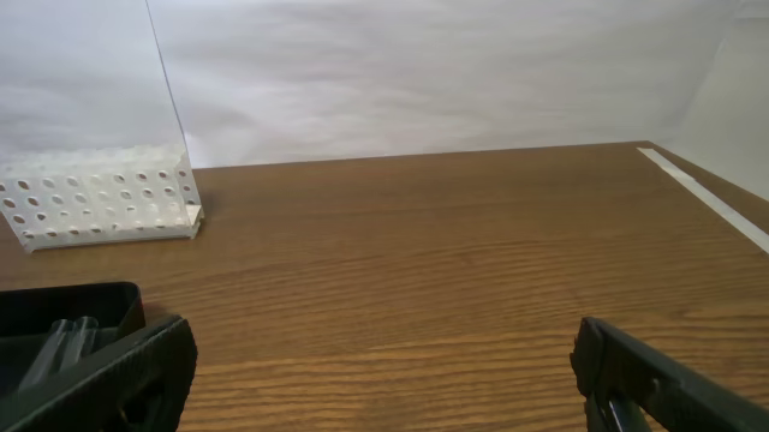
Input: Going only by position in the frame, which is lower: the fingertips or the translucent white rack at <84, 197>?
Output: the fingertips
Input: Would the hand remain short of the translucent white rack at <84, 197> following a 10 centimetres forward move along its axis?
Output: yes
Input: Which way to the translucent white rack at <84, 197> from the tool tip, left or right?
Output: left
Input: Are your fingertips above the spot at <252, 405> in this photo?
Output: yes
